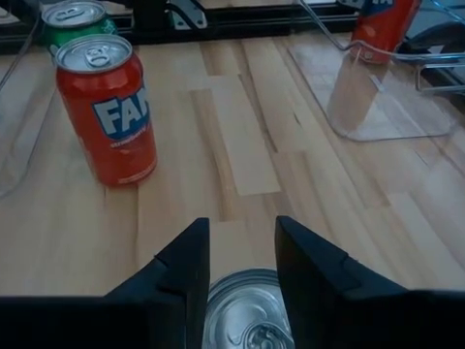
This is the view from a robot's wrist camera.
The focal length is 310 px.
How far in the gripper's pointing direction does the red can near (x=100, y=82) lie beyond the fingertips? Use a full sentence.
The approach-axis offset between the TCP and the red can near (x=100, y=82) is 0.129 m.

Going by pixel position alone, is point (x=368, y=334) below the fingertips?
Yes.

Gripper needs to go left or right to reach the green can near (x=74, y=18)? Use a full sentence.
With the gripper as reference, the green can near (x=74, y=18) sits to the left.

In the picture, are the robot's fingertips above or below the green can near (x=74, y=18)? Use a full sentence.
In the picture, the robot's fingertips are below the green can near (x=74, y=18).

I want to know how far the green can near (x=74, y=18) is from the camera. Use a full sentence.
The distance between the lens and the green can near (x=74, y=18) is 0.265 m.

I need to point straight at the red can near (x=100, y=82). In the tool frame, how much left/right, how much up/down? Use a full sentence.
Aligning the claw with the red can near (x=100, y=82) in the tool frame takes 0.083 m left and 0.040 m up.

